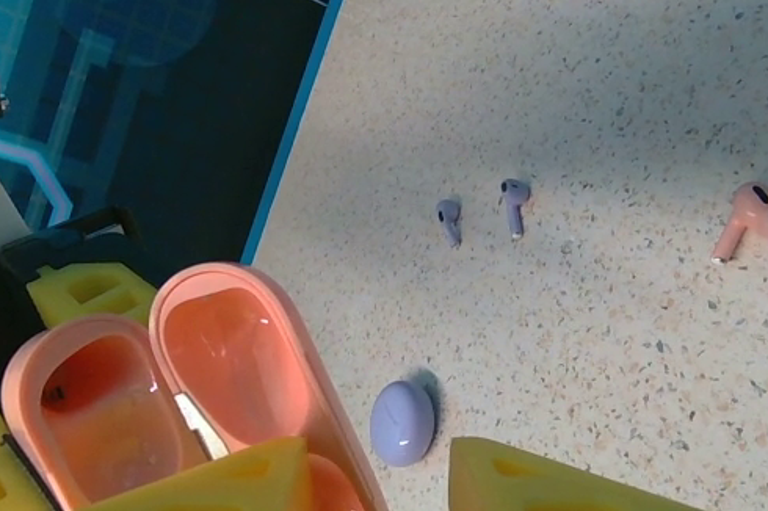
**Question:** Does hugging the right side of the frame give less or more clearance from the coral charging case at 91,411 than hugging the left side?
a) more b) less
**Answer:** a

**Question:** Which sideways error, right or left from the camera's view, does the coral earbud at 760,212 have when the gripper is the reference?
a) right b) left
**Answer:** a

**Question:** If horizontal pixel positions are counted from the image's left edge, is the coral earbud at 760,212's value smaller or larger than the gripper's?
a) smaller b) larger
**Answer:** b

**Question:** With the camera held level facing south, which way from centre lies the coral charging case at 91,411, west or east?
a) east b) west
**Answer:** a

